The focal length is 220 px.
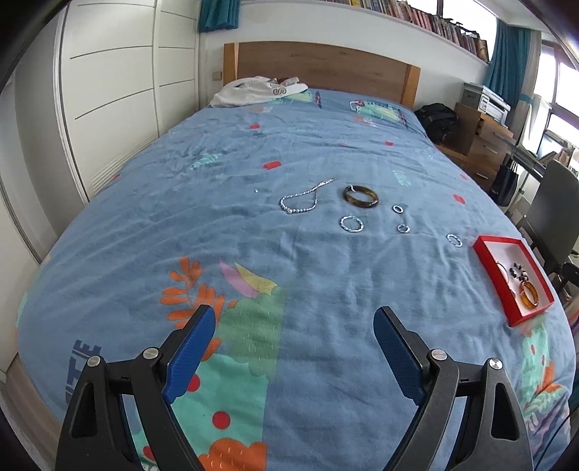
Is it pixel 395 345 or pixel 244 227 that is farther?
pixel 244 227

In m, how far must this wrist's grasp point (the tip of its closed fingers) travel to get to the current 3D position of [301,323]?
0.132

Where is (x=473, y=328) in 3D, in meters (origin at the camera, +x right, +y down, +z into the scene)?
(0.270, 0.123, 0.238)

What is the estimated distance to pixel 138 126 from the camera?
892mm

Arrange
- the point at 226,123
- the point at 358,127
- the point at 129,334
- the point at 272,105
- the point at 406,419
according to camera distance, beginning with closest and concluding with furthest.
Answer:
the point at 406,419
the point at 129,334
the point at 226,123
the point at 358,127
the point at 272,105

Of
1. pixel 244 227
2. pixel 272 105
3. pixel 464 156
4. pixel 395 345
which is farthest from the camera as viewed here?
pixel 464 156

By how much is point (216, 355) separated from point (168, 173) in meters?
0.469

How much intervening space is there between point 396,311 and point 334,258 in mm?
119

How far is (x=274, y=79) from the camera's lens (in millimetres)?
1143

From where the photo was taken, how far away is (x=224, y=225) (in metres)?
0.350

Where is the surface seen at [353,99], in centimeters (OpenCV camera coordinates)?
(38.1, -95.7, 117.8)

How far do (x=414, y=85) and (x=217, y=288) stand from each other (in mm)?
1981

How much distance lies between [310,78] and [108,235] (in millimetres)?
1699

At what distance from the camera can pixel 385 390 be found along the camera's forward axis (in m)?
0.195

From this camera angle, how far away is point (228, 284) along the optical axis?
0.279 meters

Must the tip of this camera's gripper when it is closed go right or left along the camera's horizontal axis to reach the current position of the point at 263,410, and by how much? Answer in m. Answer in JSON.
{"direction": "left", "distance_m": 0.030}

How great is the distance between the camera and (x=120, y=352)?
195 millimetres

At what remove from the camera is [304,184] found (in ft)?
1.508

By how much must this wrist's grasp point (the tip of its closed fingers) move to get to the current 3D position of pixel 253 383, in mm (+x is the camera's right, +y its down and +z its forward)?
(-42, 107, 68)

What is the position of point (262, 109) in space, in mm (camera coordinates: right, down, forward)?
(-163, -715, 998)

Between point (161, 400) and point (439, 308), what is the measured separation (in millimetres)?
336

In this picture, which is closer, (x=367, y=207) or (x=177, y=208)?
(x=177, y=208)

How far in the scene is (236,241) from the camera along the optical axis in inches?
12.96

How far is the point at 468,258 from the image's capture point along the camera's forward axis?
0.341 m

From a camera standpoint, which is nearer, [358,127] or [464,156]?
[358,127]

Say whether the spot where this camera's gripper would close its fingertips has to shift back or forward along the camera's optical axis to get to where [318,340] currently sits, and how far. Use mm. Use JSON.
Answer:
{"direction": "forward", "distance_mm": 108}

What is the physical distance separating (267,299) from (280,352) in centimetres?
7.0
